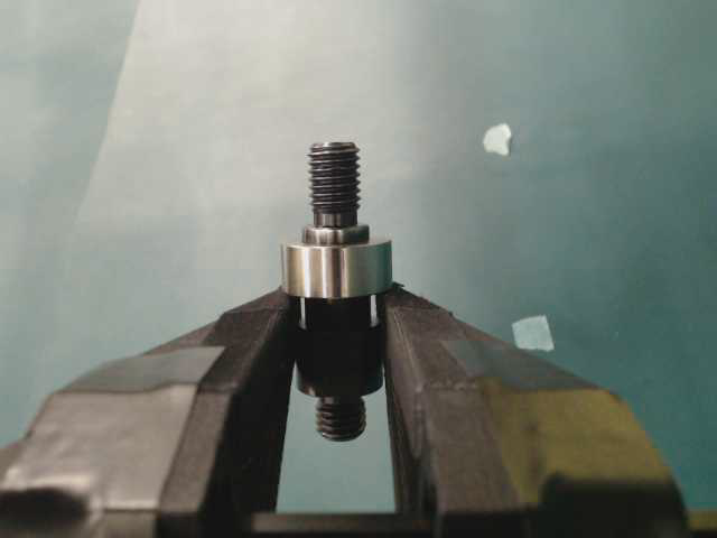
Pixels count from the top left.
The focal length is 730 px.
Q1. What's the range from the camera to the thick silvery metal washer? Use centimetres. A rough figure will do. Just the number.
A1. 15

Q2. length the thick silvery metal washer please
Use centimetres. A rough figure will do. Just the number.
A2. 2

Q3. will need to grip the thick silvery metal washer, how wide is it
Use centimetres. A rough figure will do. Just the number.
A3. 1

